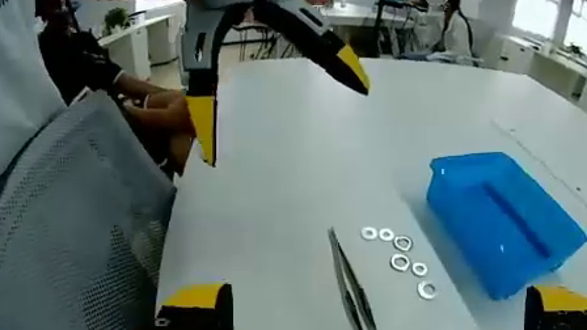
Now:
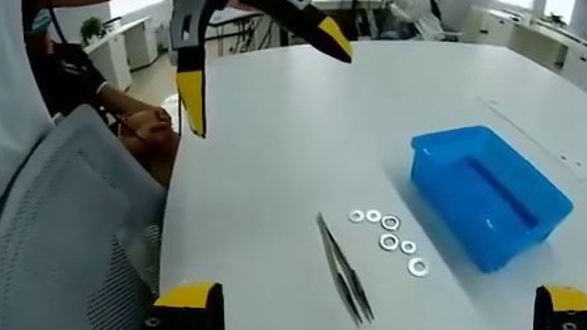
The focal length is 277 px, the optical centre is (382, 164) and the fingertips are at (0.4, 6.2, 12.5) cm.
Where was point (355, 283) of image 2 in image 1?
[363, 301]
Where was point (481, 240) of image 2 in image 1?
[493, 267]
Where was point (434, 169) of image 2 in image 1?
[450, 192]
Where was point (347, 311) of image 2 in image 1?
[353, 328]
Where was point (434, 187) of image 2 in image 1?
[449, 210]
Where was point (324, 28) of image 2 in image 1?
[342, 57]
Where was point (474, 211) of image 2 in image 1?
[488, 237]
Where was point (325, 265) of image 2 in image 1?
[334, 280]
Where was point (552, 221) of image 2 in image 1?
[565, 253]
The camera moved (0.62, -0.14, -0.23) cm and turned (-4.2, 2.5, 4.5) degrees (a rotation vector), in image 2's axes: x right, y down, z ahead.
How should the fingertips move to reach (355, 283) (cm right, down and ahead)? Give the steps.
In image 1: (363, 301)
Lens distortion: too large to triangulate
Depth by eye ≈ 22.1 cm
Right of the camera ≈ -2.3 cm
Down from the camera ≈ 10.2 cm
Offset = (right, down, depth) − fingertips = (-2.3, 10.2, 22.1) − (0.4, 6.2, 12.5) = (-2.7, 4.0, 9.6) cm
Is that point where the fingertips would close? no
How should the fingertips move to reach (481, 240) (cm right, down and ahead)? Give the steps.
In image 1: (493, 267)
Lens distortion: too large to triangulate
Depth by eye ≈ 23.4 cm
Right of the camera ≈ 9.0 cm
Down from the camera ≈ 6.9 cm
Offset = (right, down, depth) − fingertips = (9.0, 6.9, 23.4) − (0.4, 6.2, 12.5) = (8.6, 0.7, 10.9) cm
Is that point where the fingertips would close? no
